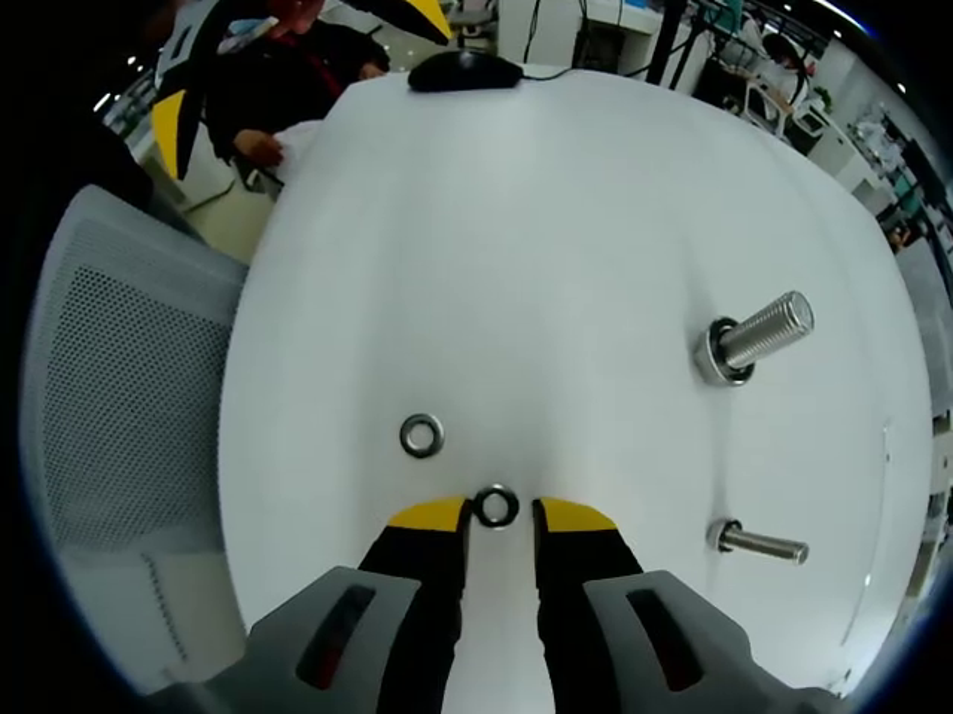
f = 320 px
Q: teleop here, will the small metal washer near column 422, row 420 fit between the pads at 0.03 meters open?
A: Yes
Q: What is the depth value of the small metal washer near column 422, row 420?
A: 0.130 meters
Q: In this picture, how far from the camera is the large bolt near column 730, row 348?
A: 0.112 meters
